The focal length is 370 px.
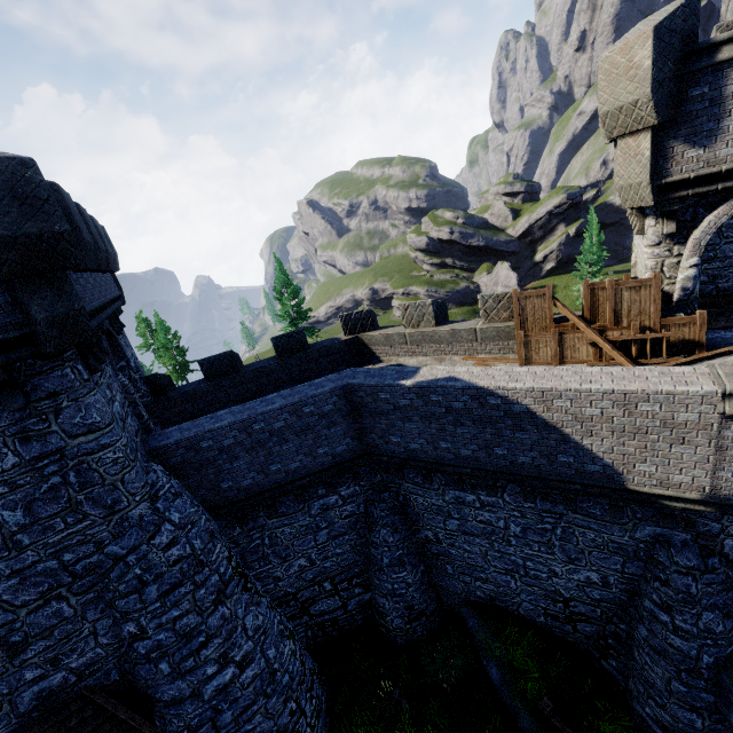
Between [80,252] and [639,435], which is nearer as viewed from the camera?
[639,435]

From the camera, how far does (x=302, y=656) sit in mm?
12062

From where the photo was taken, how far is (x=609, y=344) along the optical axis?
9.92 metres

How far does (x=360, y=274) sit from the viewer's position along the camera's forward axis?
77.2 metres

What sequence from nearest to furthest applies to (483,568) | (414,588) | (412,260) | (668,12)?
(668,12), (483,568), (414,588), (412,260)

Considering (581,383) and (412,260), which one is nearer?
(581,383)

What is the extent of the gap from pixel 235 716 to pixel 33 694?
181 inches

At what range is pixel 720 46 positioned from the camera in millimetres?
7574

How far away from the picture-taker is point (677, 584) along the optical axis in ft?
28.5

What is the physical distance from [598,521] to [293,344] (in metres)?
11.4

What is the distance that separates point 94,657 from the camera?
857 cm

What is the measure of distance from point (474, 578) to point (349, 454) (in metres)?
6.45

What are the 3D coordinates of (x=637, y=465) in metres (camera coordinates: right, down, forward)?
(5.83, 2.13, 7.89)

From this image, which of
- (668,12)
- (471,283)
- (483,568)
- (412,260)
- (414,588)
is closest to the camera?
(668,12)

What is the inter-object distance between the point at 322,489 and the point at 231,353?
622cm

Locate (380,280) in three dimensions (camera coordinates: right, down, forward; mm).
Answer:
(2783, -16811, 71250)

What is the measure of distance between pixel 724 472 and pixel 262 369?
1341 cm

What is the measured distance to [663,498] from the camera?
8.05 m

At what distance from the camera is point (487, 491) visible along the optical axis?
1065 centimetres

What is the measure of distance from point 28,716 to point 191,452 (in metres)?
6.32

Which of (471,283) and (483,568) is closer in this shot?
(483,568)

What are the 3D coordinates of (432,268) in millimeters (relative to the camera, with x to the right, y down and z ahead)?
(11983, -17818, 66688)

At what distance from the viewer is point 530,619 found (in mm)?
12375
